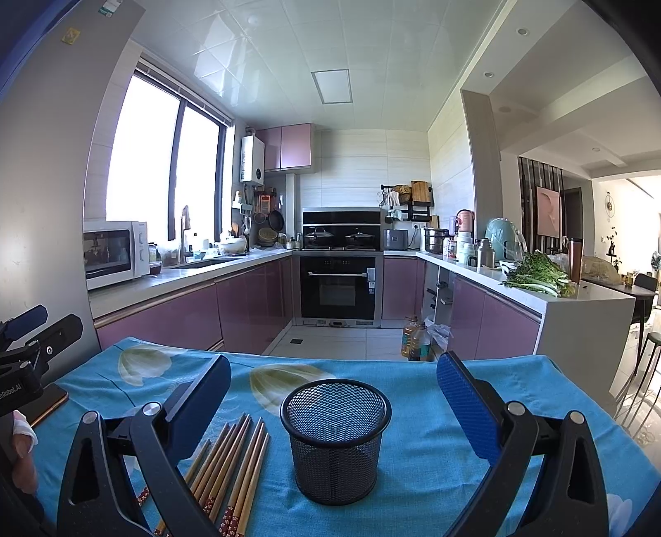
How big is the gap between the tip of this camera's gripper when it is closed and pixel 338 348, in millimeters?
2086

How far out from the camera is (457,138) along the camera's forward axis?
5.734 feet

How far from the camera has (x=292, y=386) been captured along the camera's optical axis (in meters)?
0.374

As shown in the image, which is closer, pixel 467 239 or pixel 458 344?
pixel 458 344

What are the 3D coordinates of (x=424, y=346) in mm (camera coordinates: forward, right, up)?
(1770, 691, -449)

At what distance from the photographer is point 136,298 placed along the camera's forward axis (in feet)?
2.192

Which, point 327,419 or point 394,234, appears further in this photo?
point 394,234

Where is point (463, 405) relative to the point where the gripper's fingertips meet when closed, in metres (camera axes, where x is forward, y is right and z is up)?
(-0.048, 0.050, -0.010)

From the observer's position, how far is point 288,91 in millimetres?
1782

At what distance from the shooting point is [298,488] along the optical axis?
0.190m

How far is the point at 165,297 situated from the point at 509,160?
12.933ft

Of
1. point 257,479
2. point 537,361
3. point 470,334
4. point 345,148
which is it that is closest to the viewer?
point 257,479

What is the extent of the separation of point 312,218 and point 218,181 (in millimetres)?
1173

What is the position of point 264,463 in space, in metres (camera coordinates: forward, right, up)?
(0.221, -0.074, -0.194)

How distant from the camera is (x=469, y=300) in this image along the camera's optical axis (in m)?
1.137

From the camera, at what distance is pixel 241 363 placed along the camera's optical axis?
0.415 m

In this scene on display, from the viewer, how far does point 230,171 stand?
7.389ft

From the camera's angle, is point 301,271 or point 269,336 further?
point 301,271

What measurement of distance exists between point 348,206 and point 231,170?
1.402 m

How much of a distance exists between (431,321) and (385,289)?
704 millimetres

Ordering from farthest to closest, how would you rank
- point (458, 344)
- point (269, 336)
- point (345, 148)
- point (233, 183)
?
point (345, 148) > point (233, 183) > point (269, 336) > point (458, 344)

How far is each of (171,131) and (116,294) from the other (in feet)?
5.189

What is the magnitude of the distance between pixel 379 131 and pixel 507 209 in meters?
1.980

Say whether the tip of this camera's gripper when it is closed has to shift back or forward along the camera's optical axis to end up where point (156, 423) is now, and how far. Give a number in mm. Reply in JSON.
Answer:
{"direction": "back", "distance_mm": 72}

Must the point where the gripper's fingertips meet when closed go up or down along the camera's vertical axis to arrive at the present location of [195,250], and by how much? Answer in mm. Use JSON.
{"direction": "up", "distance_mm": 302}

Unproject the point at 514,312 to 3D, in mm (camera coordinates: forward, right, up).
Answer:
(692, 612, -88)

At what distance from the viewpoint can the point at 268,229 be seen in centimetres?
290.5
